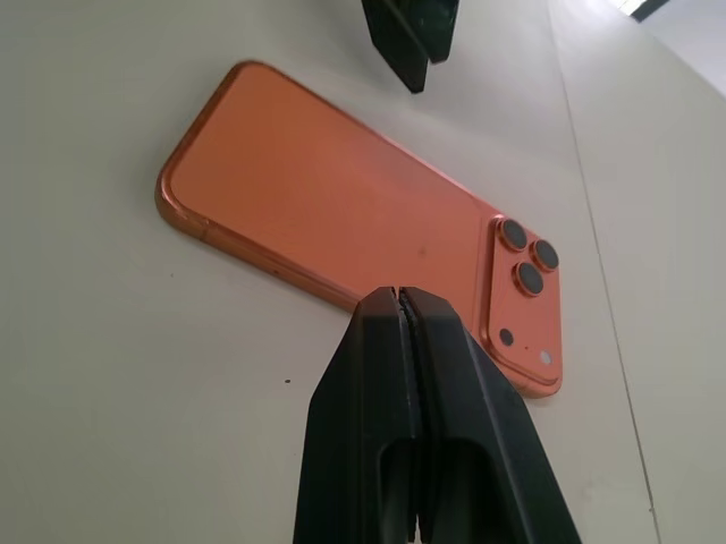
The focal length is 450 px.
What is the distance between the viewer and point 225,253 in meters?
0.140

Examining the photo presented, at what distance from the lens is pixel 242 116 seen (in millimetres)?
156

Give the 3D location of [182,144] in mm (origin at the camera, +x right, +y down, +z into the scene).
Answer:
(-55, -40, 140)

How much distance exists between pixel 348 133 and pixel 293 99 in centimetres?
2.5

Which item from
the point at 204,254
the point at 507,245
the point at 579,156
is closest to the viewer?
the point at 204,254

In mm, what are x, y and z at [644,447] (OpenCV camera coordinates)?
(133, 82, 205)

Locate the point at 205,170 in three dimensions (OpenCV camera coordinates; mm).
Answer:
(-47, -31, 139)

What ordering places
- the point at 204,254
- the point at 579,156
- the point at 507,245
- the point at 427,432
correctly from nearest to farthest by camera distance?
the point at 427,432 → the point at 204,254 → the point at 507,245 → the point at 579,156

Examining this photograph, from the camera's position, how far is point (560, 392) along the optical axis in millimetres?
195

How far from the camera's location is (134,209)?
0.433ft

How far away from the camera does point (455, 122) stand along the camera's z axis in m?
0.244

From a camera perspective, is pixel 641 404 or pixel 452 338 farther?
pixel 641 404

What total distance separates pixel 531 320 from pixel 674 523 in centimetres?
11.0

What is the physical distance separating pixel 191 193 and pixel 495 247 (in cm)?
12.5

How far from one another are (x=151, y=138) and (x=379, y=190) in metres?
0.082

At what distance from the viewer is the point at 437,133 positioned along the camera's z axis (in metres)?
0.230

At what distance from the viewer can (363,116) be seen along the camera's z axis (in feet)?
0.675

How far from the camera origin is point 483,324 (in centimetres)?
17.1

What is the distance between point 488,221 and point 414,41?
86 mm

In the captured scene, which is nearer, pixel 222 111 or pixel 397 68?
pixel 222 111

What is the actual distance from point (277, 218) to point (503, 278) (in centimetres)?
9.9

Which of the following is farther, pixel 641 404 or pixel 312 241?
pixel 641 404

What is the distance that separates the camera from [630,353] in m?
0.233
